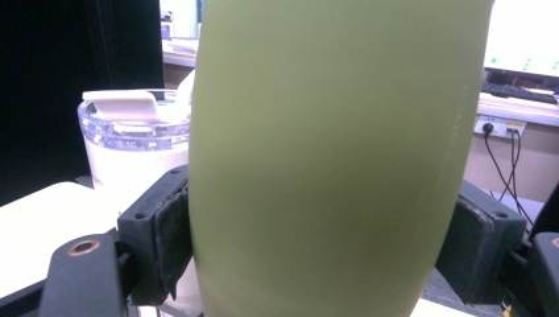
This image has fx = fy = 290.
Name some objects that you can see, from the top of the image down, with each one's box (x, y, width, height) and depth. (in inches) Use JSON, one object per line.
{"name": "computer monitor", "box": [484, 0, 75, 90], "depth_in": 52.4}
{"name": "black keyboard", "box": [481, 82, 77, 22], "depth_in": 52.1}
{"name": "white tumbler", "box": [78, 90, 112, 124], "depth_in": 7.1}
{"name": "white power strip", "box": [473, 115, 53, 24], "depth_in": 47.2}

